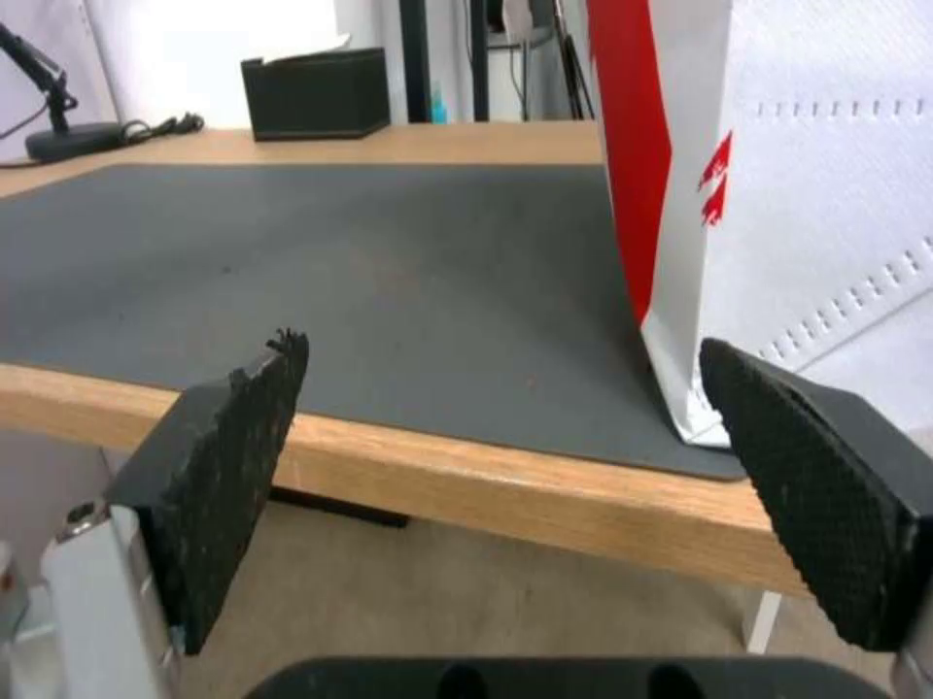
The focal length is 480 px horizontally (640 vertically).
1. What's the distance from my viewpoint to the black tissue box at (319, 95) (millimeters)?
755
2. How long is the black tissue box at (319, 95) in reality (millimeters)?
229
